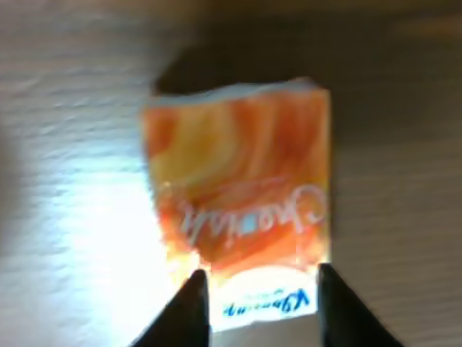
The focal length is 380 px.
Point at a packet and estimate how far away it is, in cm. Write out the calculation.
Location: (237, 145)
Edges: (159, 219), (327, 191)
Span in the image = √((327 − 159)² + (219 − 191)²) = 170 px
True span ≈ 4.8 cm
Depth = focal length × true span ÷ span in the image = 380 × 4.8 ÷ 170 = 10.7 cm
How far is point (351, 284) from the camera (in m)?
0.155
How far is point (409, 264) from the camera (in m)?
0.156
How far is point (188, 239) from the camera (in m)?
0.102
